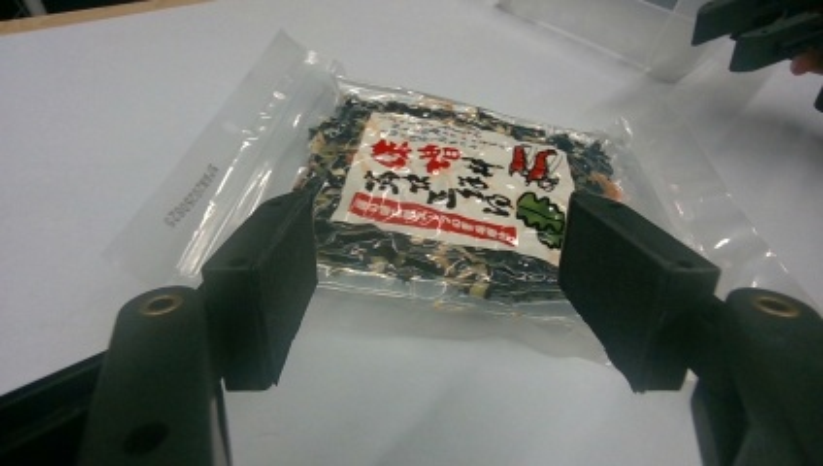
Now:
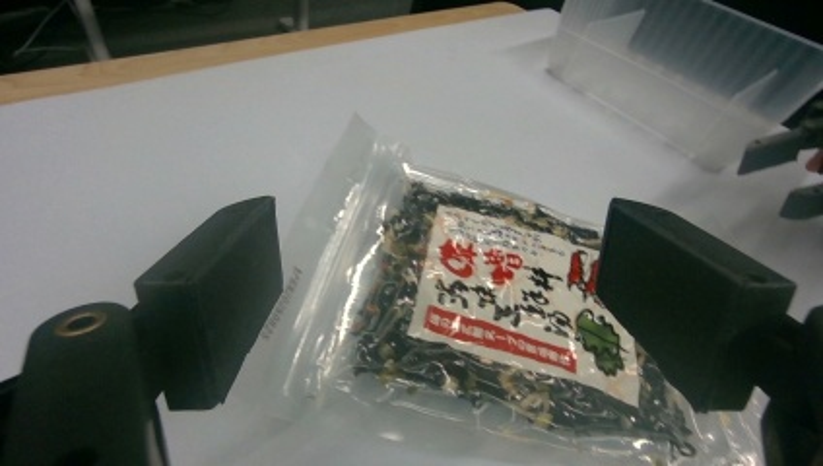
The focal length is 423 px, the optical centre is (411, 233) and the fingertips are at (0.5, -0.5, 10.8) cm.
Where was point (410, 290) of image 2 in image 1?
[337, 182]
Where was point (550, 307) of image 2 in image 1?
[489, 191]
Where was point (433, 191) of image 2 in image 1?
[368, 100]
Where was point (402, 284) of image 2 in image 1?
[329, 177]
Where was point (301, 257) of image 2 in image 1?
[218, 156]
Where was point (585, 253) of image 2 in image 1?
[529, 146]
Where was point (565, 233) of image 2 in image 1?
[509, 131]
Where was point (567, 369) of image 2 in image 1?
[507, 243]
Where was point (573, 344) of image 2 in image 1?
[514, 222]
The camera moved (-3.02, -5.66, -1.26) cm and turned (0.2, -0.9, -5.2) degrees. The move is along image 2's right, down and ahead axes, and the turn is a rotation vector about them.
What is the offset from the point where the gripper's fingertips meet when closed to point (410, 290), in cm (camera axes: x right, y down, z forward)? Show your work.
Same point in image 1: (337, 182)
Lens distortion: small
Corrected for the turn = (337, 182) rotated by (-0.2, 0.9, 5.2) degrees = (349, 177)
Parallax in y = 177 - 290 = -113 px
Pixels from centre = 177 - 233 = -56 px
Depth = (focal length · move down - pixels from centre · move ahead) / parallax = (423 · (-5.66) - (-56) · (-1.26)) / (-113) = (-2394.18 - 70.56) / (-113) = -2464.74 / (-113) = 21.8 cm
Right of the camera = (x - centre x) · depth / focal length = (410 - 411) · 21.8 / 423 = -0.1 cm
Down from the camera = (y - centre y) · depth / focal length = (290 - 233) · 21.8 / 423 = 2.9 cm
From the fingertips = (right, down, depth) - fingertips = (-0.1, 2.9, 21.8) - (0.5, -0.5, 10.8) = (-0.6, 3.4, 11.0) cm
Between the fingers? no
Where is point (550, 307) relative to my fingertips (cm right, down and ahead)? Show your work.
Same point in image 1: (489, 191)
Lens distortion: small
Corrected for the turn = (489, 191) rotated by (-0.2, 0.9, 5.2) degrees = (499, 200)
Parallax in y = 200 - 307 = -107 px
Pixels from centre = 200 - 233 = -33 px
Depth = (focal length · move down - pixels from centre · move ahead) / parallax = (423 · (-5.66) - (-33) · (-1.26)) / (-107) = (-2394.18 - 41.58) / (-107) = -2435.76 / (-107) = 22.8 cm
Right of the camera = (x - centre x) · depth / focal length = (550 - 411) · 22.8 / 423 = 7.5 cm
Down from the camera = (y - centre y) · depth / focal length = (307 - 233) · 22.8 / 423 = 4.0 cm
From the fingertips = (right, down, depth) - fingertips = (7.5, 4.0, 22.8) - (0.5, -0.5, 10.8) = (7.0, 4.5, 12.0) cm
Between the fingers? no
